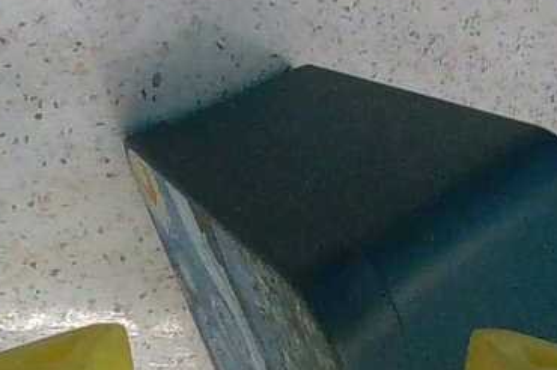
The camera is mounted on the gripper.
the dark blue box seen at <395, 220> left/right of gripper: right
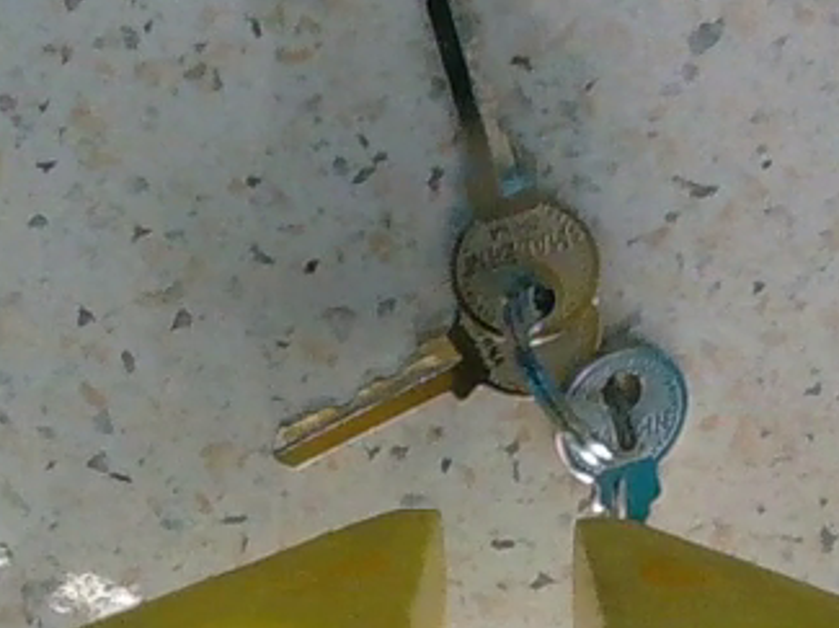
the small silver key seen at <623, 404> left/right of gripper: right
